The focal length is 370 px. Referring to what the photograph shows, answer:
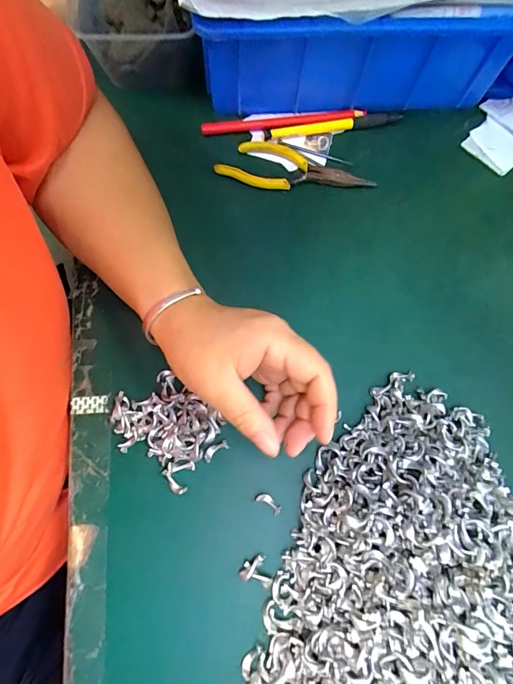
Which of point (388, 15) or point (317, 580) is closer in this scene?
point (317, 580)

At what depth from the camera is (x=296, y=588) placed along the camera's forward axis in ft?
0.81

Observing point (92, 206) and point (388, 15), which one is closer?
point (92, 206)

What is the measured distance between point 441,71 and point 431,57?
2.6 centimetres

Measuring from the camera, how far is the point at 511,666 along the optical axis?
0.20 m

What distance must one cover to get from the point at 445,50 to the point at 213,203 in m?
0.24

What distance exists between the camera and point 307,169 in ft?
1.15

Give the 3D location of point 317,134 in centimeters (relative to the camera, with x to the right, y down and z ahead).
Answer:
(6.0, -20.7, 37.1)

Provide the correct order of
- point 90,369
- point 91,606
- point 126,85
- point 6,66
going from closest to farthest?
point 6,66 < point 91,606 < point 90,369 < point 126,85

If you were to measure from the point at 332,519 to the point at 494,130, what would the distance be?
39.9 centimetres

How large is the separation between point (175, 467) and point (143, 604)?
87mm

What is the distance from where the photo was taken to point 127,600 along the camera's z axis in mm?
244

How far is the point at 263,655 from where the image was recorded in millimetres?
235

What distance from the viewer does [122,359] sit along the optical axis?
0.29 meters

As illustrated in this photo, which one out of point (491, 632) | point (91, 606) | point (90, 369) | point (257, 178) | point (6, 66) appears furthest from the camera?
point (257, 178)

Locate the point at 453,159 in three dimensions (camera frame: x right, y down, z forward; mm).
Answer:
(204, -188, 386)

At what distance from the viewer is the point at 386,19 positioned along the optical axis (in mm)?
298

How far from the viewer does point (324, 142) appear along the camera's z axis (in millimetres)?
369

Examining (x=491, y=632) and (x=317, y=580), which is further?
(x=317, y=580)

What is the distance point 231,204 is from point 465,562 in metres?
0.34

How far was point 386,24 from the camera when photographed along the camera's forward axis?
11.80 inches

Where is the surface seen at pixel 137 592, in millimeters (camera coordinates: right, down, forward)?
(-78, 165, 245)

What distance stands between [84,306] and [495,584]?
13.31 inches
